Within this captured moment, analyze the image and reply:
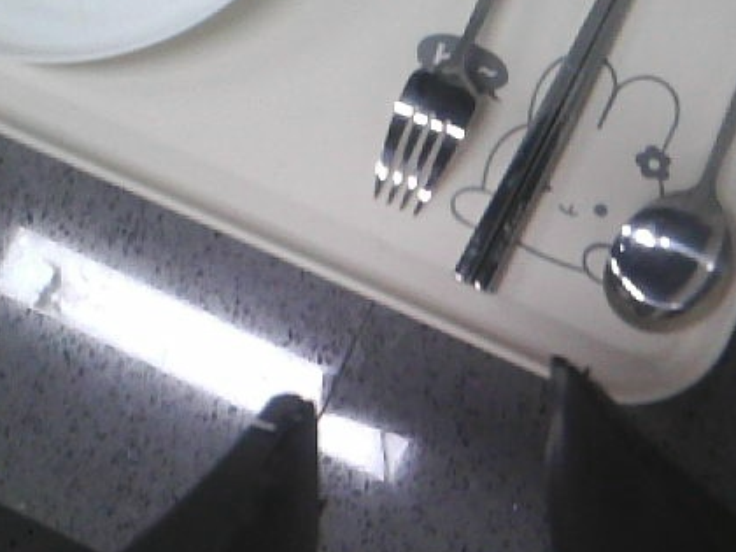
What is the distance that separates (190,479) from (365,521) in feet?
0.192

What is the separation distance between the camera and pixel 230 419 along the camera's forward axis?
0.290 m

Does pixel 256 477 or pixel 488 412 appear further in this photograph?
pixel 488 412

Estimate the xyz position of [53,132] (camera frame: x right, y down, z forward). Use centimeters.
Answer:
(-10.5, -4.8, 29.6)

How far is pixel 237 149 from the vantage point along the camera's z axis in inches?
11.47

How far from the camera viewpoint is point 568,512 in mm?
107

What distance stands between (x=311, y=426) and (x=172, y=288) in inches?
7.55

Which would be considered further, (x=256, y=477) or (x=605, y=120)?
(x=605, y=120)

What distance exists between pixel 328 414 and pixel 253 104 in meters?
0.106

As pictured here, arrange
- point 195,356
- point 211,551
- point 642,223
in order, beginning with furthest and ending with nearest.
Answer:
point 195,356 > point 642,223 > point 211,551

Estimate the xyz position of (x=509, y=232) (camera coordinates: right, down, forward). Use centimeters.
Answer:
(4.6, -1.4, 27.9)

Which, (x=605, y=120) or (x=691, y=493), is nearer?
(x=691, y=493)

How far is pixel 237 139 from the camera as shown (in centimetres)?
29.1

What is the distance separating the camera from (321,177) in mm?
288

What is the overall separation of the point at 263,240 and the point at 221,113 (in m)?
0.046

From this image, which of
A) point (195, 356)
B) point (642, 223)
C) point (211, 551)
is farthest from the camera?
point (195, 356)

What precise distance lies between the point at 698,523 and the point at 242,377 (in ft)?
0.731

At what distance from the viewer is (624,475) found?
0.288ft

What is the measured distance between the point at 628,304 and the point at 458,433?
69 millimetres

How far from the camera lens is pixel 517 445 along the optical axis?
0.280 meters

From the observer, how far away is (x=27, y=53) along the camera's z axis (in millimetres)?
294

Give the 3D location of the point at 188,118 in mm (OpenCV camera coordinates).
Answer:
(-61, -53, 293)

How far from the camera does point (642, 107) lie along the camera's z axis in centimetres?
27.8
